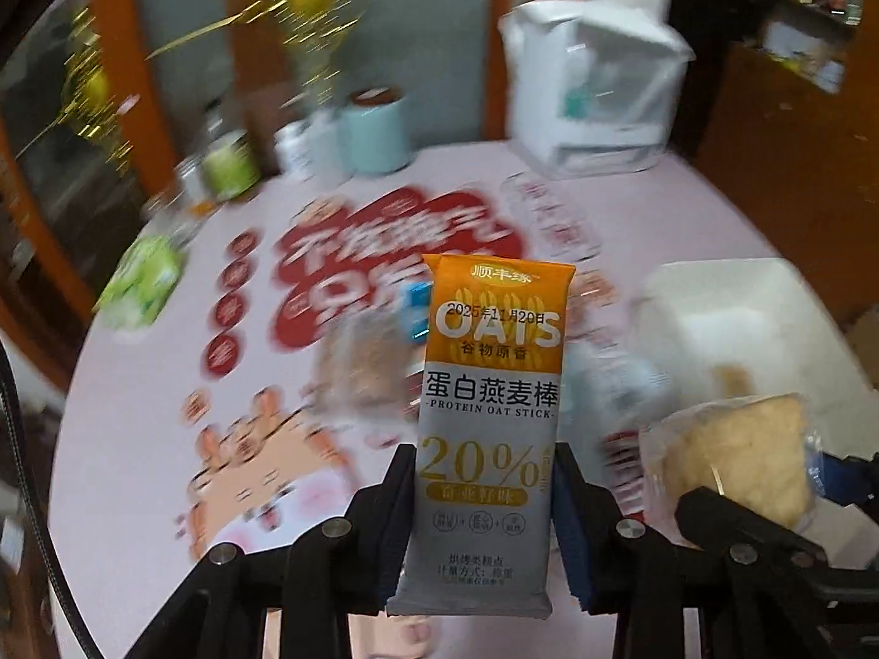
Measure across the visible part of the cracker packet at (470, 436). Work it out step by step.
Physical span ≈ 3.9 cm
Edge pixels: (418, 433), (554, 442)
Span in pixels = sqrt((554 - 418)^2 + (442 - 433)^2) = 136 px
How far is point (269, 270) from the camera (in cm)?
44.1
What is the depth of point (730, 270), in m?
0.367
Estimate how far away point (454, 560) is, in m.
0.101
